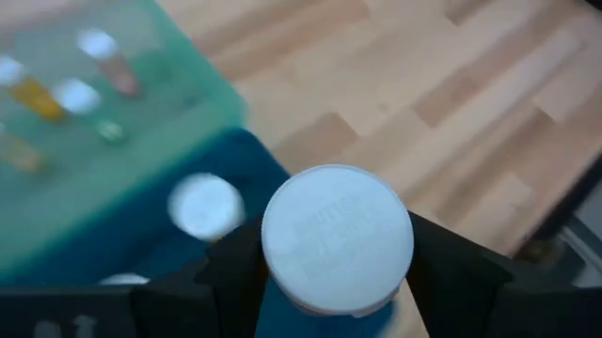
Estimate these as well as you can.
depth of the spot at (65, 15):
35.4cm
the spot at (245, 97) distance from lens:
33.7cm
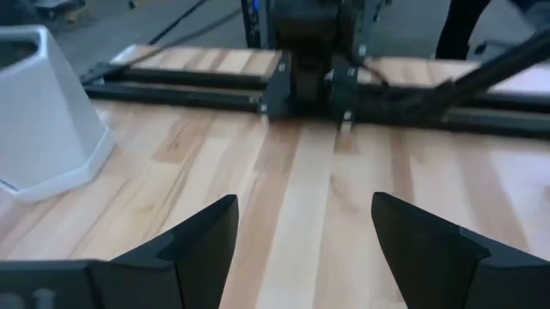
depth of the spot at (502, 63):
30.1cm
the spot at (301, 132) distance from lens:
36.3cm
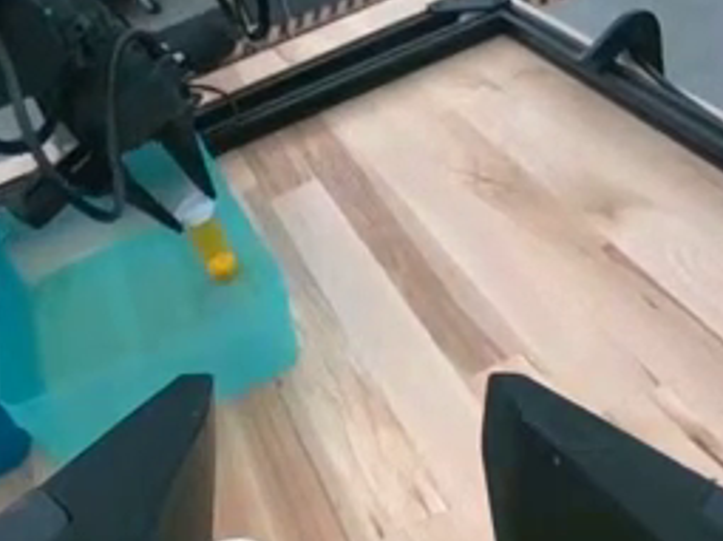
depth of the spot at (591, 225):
63.3cm
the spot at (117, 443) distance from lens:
8.5cm
